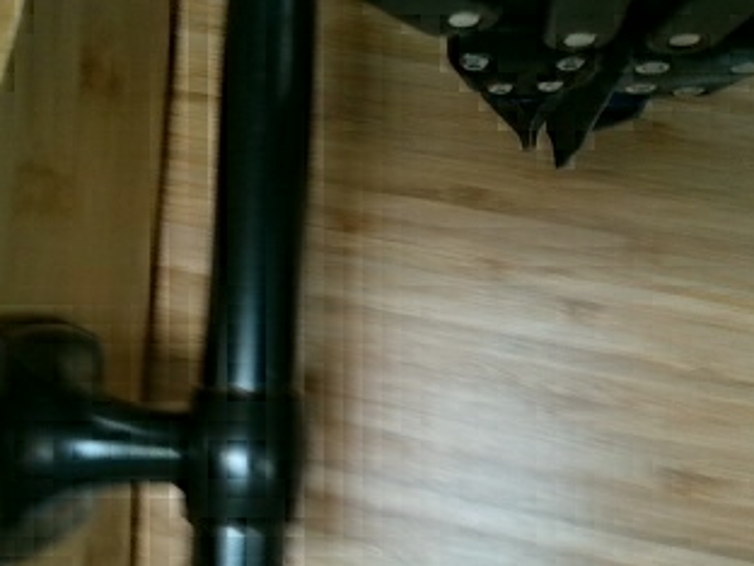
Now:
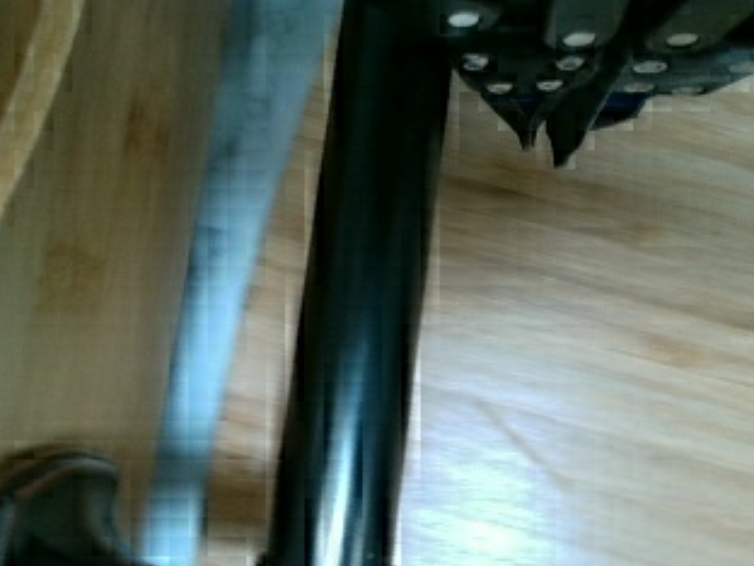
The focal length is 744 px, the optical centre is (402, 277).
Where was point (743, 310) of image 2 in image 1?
[406, 182]
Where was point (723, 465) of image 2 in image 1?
[393, 310]
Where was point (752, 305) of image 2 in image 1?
[414, 177]
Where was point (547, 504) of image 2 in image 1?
hidden
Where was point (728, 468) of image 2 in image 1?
[397, 312]
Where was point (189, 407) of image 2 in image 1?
out of view
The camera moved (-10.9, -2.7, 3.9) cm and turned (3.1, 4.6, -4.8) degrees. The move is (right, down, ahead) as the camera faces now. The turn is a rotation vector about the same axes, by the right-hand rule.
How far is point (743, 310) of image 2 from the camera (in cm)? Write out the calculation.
In image 1: (406, 182)
Lens distortion: small
With the camera's turn undone = (406, 182) rotated by (-3.1, -4.6, 4.8) degrees = (353, 221)
Parallax in x = 353 - 743 = -390 px
Pixels from centre = 353 - 402 = -49 px
Depth = (focal length * move right - pixels from centre * move ahead) / parallax = (744 * (-10.9) - (-49) * 3.9) / (-390) = (-8109.6 - (-191.1)) / (-390) = -7918.5 / (-390) = 20.3 cm
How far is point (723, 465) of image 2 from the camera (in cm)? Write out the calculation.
In image 1: (393, 310)
Lens distortion: small
With the camera's turn undone = (393, 310) rotated by (-3.1, -4.6, 4.8) degrees = (329, 347)
Parallax in x = 329 - 723 = -394 px
Pixels from centre = 329 - 402 = -73 px
Depth = (focal length * move right - pixels from centre * move ahead) / parallax = (744 * (-10.9) - (-73) * 3.9) / (-394) = (-8109.6 - (-284.7)) / (-394) = -7824.9 / (-394) = 19.9 cm
